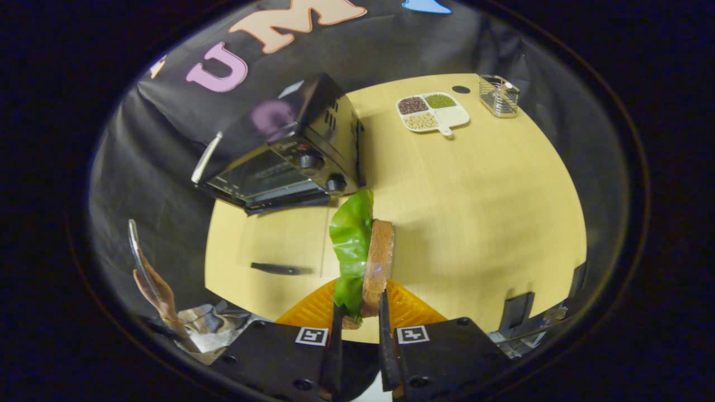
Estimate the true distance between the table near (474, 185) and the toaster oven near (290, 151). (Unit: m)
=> 0.31 meters or so.
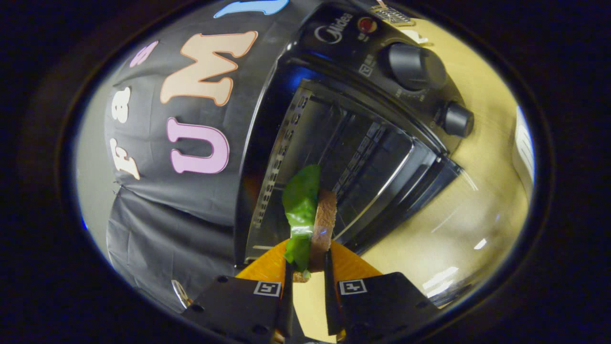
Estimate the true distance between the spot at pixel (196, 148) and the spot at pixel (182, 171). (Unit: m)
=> 0.18 meters or so.
